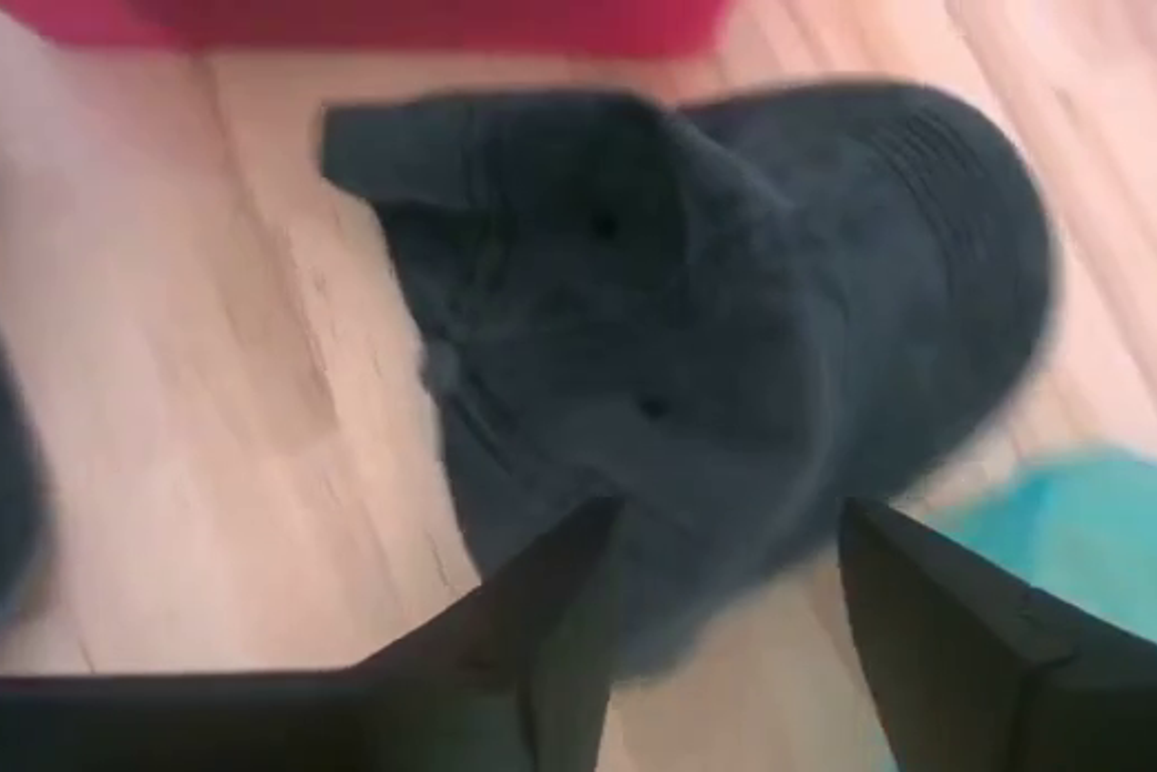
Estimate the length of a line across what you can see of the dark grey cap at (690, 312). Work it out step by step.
True span ≈ 19.1 cm
Opposite edges: (440, 408), (1032, 181)
Span in pixels = √((1032 − 440)² + (408 − 181)²) = 634 px
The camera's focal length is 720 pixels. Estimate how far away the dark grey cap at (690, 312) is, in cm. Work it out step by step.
Depth = focal length × true span / span in pixels = 720 × 19.1 / 634 = 21.7 cm
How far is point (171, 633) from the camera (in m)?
0.210
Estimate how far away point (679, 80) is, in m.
0.255
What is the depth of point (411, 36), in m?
0.241
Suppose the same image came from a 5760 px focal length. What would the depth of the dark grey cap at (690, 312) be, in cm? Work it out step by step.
Depth = focal length × true span / span in pixels = 5760 × 19.1 / 634 = 173.5 cm
